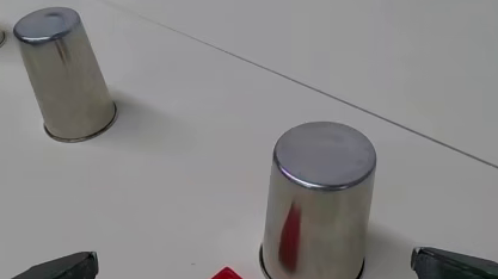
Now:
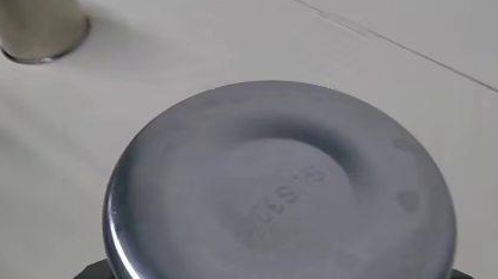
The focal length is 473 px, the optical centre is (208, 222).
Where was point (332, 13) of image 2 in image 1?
[157, 20]
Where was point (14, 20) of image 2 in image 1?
out of view
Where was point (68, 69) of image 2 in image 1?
out of view
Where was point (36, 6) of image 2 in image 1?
out of view
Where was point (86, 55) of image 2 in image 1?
out of view
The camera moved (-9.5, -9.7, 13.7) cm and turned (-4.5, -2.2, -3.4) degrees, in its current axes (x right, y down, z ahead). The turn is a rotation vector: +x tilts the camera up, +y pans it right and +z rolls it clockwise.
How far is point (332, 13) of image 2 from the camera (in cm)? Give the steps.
Same point in image 1: (157, 20)
Lens distortion: small
With the camera's turn undone = (157, 20) rotated by (4.5, 2.2, 3.4) degrees = (187, -27)
Shift in x = 187 - 332 = -145 px
Pixels from centre = 187 - 208 = -21 px
Depth = (focal length * move right - pixels from centre * move ahead) / shift = (473 * (-9.5) - (-21) * 13.7) / (-145) = (-4493.5 - (-287.7)) / (-145) = -4205.8 / (-145) = 29.0 cm
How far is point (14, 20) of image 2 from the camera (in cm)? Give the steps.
Same point in image 1: out of view, so can't triangulate
Depth by eye ~ 26.4 cm
